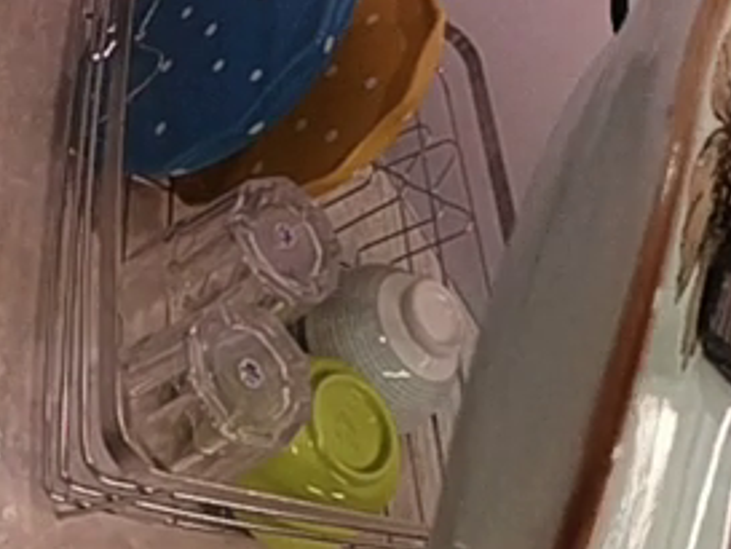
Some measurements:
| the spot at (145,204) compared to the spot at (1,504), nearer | the spot at (1,504) |
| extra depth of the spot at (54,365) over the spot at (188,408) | 9.1 centimetres |
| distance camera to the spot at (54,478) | 42.5 centimetres |
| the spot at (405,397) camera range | 54.6 centimetres |
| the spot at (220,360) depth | 38.2 centimetres |
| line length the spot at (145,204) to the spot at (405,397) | 18.5 centimetres |
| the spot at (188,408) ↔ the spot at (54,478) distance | 10.6 centimetres |
